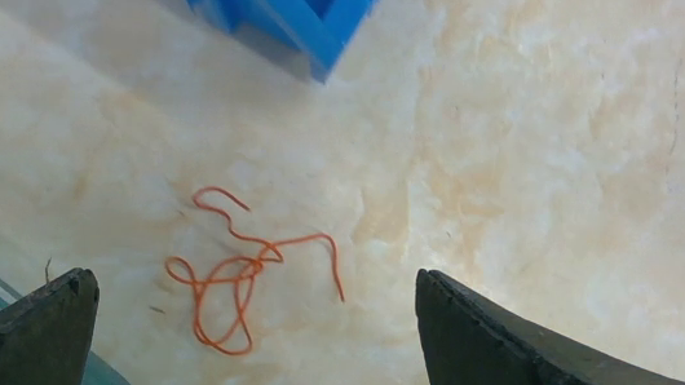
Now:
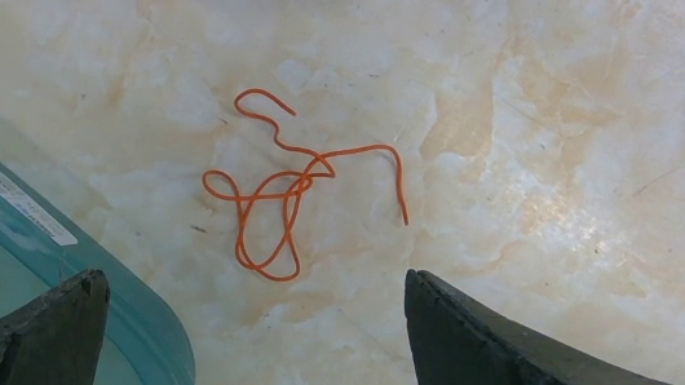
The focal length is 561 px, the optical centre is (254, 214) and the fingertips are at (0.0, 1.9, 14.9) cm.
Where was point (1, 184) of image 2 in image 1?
out of view
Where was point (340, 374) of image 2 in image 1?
out of view
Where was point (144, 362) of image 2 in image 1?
out of view
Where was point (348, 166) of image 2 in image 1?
[293, 252]
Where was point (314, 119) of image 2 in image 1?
[262, 212]
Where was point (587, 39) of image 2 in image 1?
[476, 149]
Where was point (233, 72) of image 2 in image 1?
[189, 171]
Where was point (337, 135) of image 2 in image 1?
[282, 225]
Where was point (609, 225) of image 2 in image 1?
[503, 297]
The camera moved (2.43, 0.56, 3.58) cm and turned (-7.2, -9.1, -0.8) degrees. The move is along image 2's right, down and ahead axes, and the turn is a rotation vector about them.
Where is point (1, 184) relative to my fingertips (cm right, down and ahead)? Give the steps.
Same point in image 1: out of view, so can't triangulate
Depth ≈ 27.1 cm
Right of the camera = (x - centre x) × depth / focal length = (1 - 254) × 27.1 / 561 = -12.2 cm
Down from the camera = (y - centre y) × depth / focal length = (184 - 214) × 27.1 / 561 = -1.4 cm
Offset = (right, down, depth) - fingertips = (-12.2, -1.4, 27.1) - (0.0, 1.9, 14.9) = (-12.2, -3.3, 12.2) cm
Would the fingertips close on that exact spot? no
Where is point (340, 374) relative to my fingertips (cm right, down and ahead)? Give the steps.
Same point in image 1: out of view, so can't triangulate
Depth ≈ 28.3 cm
Right of the camera = (x - centre x) × depth / focal length = (340 - 254) × 28.3 / 561 = 4.3 cm
Down from the camera = (y - centre y) × depth / focal length = (374 - 214) × 28.3 / 561 = 8.1 cm
Offset = (right, down, depth) - fingertips = (4.3, 8.1, 28.3) - (0.0, 1.9, 14.9) = (4.3, 6.2, 13.4) cm
Would the fingertips close on that exact spot? no
